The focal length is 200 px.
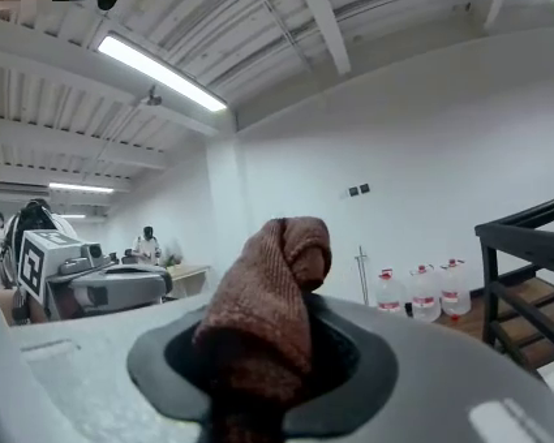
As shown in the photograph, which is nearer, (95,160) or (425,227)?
(425,227)

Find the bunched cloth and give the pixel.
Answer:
[266, 322]

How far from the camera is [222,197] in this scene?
2.373 meters

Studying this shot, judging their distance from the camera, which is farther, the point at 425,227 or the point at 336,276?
the point at 336,276

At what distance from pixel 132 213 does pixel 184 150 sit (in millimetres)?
2140

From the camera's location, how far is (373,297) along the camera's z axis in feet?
6.078

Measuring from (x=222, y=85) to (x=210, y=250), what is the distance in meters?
2.150

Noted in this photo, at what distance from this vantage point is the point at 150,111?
158.3 cm

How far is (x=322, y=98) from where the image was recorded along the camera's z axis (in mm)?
1797

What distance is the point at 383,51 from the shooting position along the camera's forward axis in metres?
1.366

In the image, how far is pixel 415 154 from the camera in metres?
1.508

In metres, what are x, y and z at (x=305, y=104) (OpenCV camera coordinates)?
(0.329, -1.255, 1.897)

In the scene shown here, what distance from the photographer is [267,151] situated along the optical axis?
2.197m

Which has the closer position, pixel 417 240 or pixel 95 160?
pixel 417 240

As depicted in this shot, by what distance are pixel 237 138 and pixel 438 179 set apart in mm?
2249

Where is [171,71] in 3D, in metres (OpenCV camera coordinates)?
(-0.696, -0.980, 0.961)

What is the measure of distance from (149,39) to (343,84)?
183.1 centimetres

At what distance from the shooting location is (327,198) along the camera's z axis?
196.6cm
